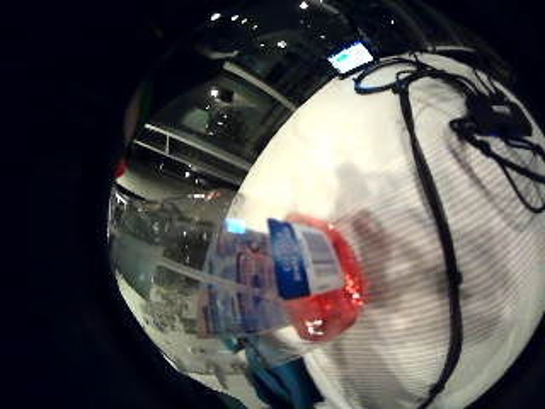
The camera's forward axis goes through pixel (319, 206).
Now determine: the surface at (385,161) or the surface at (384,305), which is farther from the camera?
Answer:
surface at (385,161)
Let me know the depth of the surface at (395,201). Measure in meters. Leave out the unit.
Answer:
0.124
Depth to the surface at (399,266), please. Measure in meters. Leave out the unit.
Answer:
0.102
